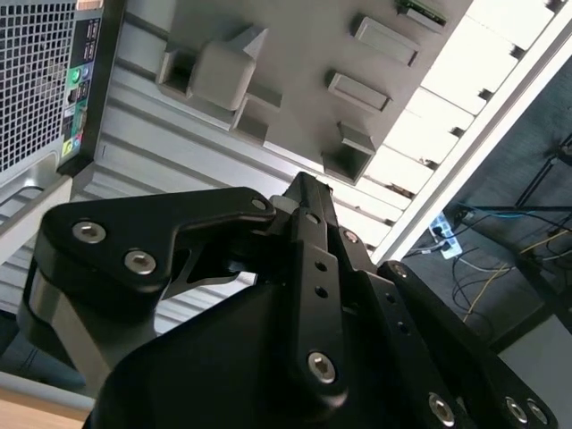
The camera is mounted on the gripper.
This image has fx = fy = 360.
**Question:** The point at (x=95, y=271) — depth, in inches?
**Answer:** around 2.7 inches

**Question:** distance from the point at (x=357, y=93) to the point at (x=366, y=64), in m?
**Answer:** around 0.025 metres

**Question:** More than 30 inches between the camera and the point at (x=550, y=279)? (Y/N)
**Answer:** Y

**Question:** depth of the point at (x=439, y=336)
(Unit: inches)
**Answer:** around 4.0 inches

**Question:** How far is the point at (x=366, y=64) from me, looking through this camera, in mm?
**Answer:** around 308 millimetres

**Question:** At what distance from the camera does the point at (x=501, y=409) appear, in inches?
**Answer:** around 3.1 inches

